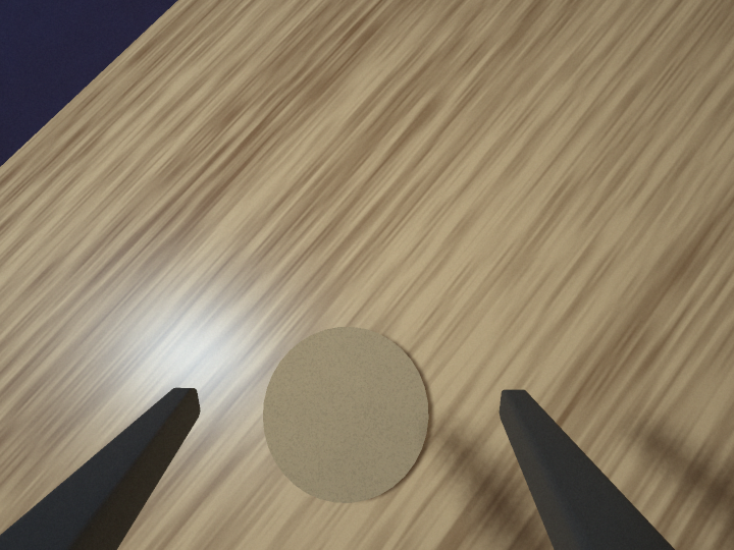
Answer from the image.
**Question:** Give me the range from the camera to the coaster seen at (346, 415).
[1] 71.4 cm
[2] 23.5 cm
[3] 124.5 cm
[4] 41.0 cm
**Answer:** 2

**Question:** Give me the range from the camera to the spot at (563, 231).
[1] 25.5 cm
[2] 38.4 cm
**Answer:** 1

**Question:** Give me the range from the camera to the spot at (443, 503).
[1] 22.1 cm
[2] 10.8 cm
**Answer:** 1

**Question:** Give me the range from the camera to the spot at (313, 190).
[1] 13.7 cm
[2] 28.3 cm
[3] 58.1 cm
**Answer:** 2

